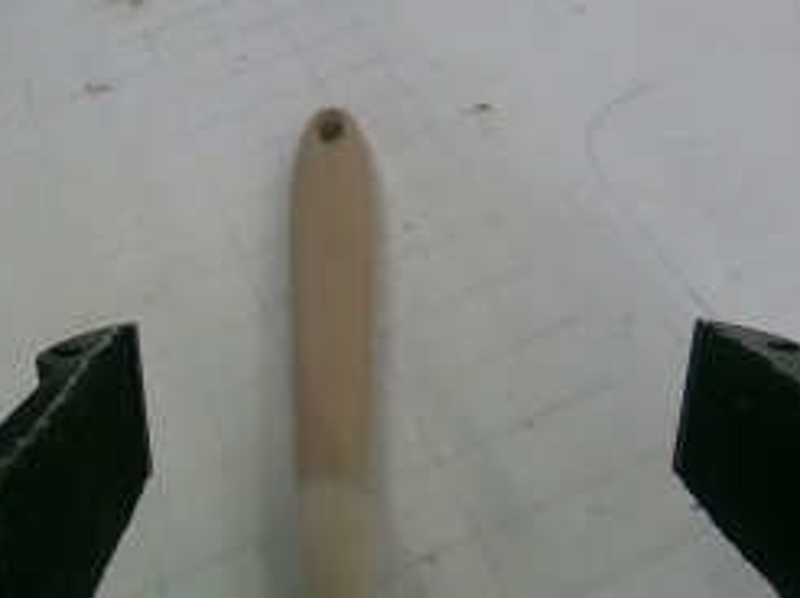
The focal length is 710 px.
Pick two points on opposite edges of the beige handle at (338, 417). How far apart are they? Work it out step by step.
Real size: about 1.8 cm
Opposite edges: (297, 417), (369, 417)
Size in the image = 369 - 297 = 72 px
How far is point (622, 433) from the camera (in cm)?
16.6
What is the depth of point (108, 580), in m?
0.164
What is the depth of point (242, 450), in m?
0.176
